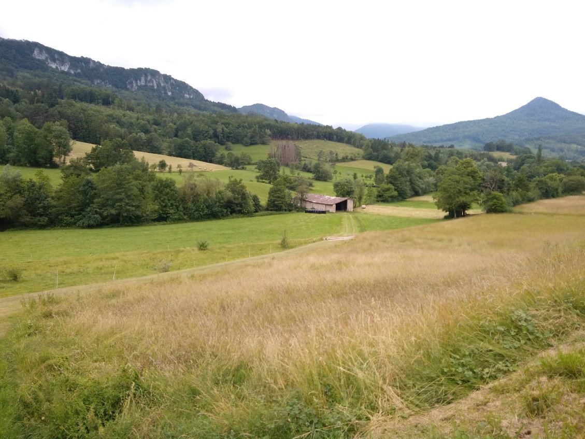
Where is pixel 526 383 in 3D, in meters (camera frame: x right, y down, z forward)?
(2.46, 1.73, 3.28)

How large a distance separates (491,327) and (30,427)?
7.17 m

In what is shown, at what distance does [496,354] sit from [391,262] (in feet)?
40.6

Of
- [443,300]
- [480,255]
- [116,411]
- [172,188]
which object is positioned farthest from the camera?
[172,188]

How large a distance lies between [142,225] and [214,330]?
61922 mm

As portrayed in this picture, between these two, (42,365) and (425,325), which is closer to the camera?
(425,325)

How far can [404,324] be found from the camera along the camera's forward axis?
16.6 feet

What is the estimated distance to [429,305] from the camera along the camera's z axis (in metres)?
6.06

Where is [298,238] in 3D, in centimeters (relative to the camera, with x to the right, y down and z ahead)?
(86, 289, 4781)

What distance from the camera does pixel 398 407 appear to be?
3.54m

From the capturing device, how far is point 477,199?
196 feet

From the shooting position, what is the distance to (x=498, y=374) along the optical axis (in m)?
3.66

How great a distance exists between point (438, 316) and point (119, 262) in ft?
104

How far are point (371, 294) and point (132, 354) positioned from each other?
5743 mm

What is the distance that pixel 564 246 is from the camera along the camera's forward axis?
45.0 feet

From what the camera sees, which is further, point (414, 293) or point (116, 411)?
point (414, 293)

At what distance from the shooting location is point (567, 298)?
494 centimetres

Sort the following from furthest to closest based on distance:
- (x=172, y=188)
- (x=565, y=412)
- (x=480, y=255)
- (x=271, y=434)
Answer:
(x=172, y=188) → (x=480, y=255) → (x=271, y=434) → (x=565, y=412)

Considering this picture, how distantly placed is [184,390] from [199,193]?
68.7 metres

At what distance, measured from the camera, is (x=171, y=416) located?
4.33 m

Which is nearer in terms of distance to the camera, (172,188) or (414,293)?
(414,293)

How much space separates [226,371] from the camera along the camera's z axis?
5069mm

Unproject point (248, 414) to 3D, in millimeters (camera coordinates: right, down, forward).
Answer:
(-543, 2402, 3837)
